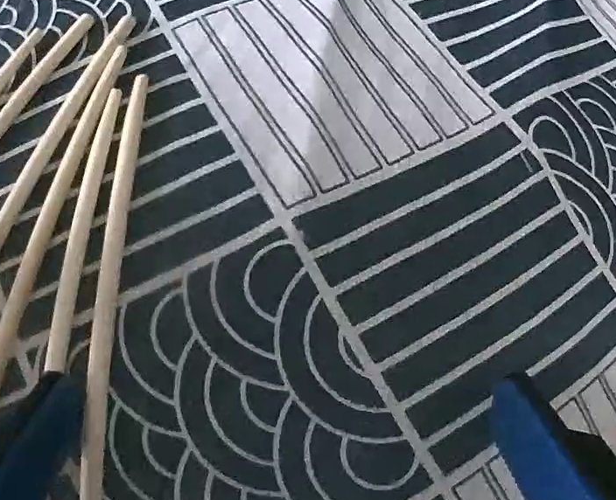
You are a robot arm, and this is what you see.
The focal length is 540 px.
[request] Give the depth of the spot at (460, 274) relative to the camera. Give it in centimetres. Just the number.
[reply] 13.4
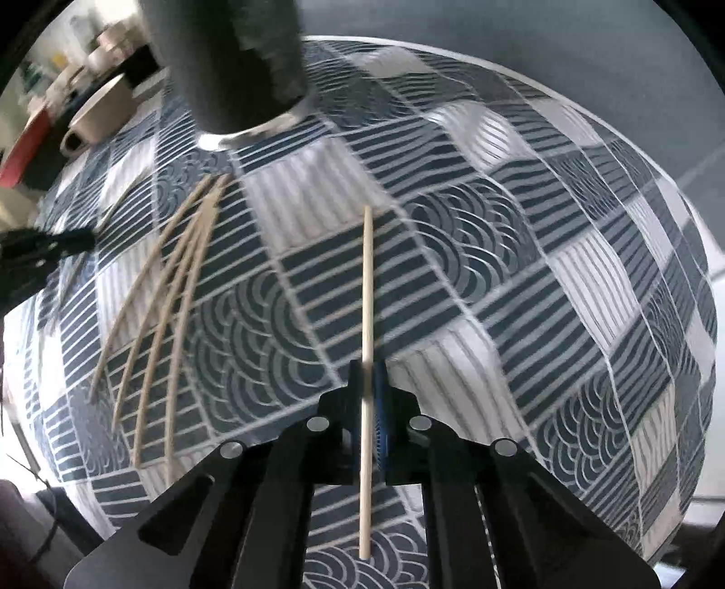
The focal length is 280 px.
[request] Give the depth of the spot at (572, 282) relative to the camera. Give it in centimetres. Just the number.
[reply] 14.3
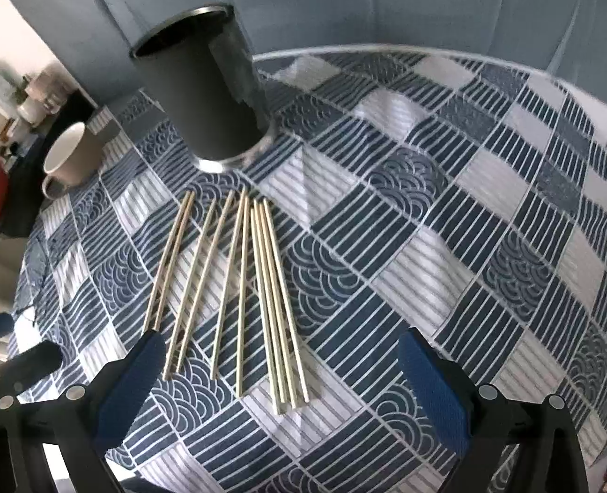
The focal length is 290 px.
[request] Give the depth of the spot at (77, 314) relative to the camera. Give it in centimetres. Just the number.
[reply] 27.1
